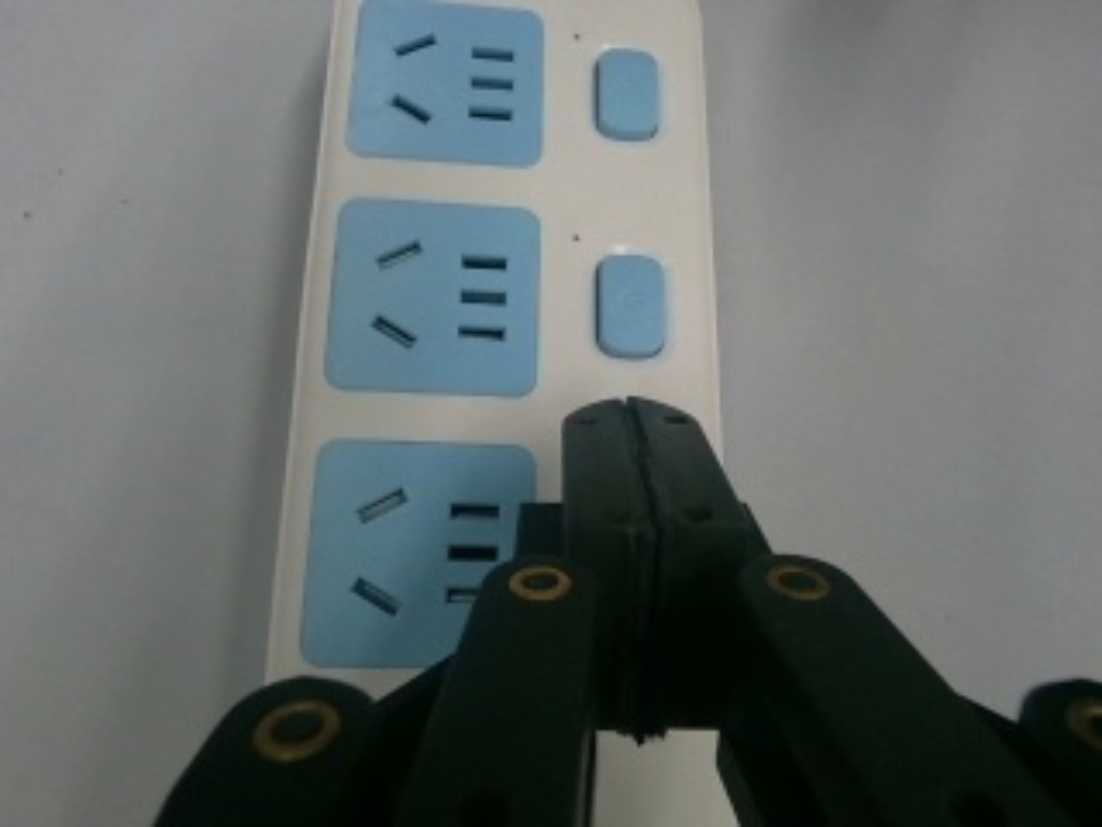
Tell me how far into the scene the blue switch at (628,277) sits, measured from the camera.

roughly 5.1 inches

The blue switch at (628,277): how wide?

roughly 0.4 inches

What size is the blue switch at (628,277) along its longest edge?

roughly 0.7 inches

